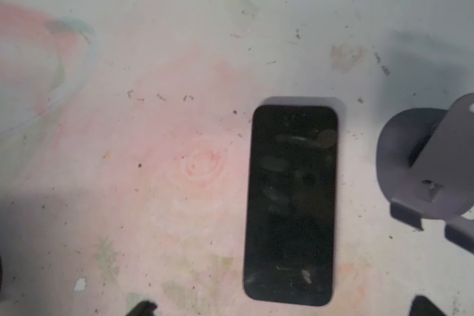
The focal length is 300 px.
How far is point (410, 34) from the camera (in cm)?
25.3
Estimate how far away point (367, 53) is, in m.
0.25
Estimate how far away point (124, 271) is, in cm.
24.9
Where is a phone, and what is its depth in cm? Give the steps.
Pixel: (289, 234)
Endpoints: (247, 201), (335, 206)
Apparent span = √((335 - 247)² + (206 - 201)²) = 88 px
True span ≈ 6.9 cm
Depth = focal length × true span / apparent span = 300 × 6.9 / 88 = 23.5 cm
